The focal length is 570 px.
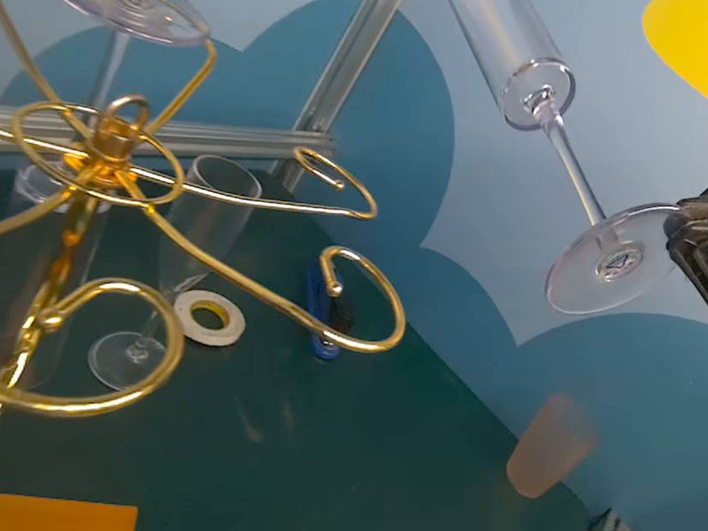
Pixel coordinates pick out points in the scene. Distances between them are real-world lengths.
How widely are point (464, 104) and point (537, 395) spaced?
0.419 meters

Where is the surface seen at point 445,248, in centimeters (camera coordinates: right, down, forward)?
(14.7, -2.2, 88.3)

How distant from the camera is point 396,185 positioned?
91.9 cm

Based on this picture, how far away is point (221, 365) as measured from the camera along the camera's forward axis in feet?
2.125

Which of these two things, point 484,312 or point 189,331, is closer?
point 189,331

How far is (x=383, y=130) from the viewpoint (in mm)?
919

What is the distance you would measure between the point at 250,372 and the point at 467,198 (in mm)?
385

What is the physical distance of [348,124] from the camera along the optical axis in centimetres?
95.7

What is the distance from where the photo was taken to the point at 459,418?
0.768m

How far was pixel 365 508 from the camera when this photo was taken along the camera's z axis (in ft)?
1.971

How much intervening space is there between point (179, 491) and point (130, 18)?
0.366m

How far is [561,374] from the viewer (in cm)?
79.9

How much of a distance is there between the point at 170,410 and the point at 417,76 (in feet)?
1.781

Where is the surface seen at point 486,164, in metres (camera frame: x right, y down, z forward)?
(0.198, -0.137, 0.823)

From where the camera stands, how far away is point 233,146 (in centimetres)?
85.7

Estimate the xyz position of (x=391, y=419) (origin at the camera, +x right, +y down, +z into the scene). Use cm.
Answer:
(5.3, 17.3, 70.7)

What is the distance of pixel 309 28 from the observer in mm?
861

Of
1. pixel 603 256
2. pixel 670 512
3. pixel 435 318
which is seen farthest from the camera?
pixel 435 318

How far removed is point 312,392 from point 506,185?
0.375m

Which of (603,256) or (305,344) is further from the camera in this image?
(305,344)

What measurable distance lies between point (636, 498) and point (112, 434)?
2.134 ft

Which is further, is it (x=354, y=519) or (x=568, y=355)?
(x=568, y=355)

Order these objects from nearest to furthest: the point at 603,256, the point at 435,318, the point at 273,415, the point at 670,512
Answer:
the point at 603,256 → the point at 273,415 → the point at 670,512 → the point at 435,318
